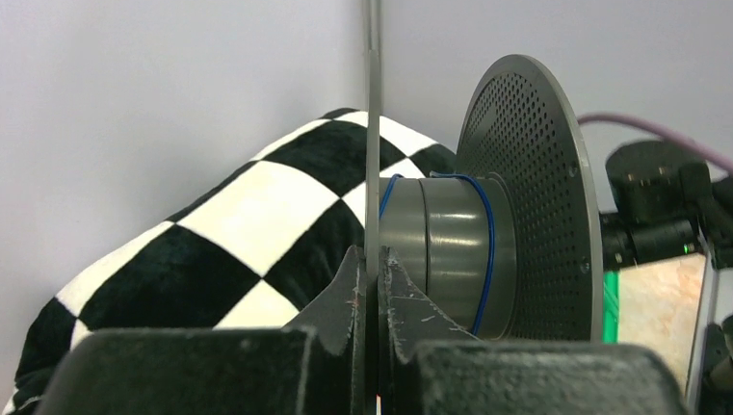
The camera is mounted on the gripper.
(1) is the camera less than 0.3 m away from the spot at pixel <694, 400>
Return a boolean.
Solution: False
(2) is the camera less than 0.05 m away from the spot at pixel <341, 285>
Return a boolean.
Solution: False
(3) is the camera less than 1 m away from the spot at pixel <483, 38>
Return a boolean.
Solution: True
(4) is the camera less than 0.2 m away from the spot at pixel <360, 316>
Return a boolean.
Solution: True
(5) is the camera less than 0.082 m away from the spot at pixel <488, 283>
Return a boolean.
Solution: False
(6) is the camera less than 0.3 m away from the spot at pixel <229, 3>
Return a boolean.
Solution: False
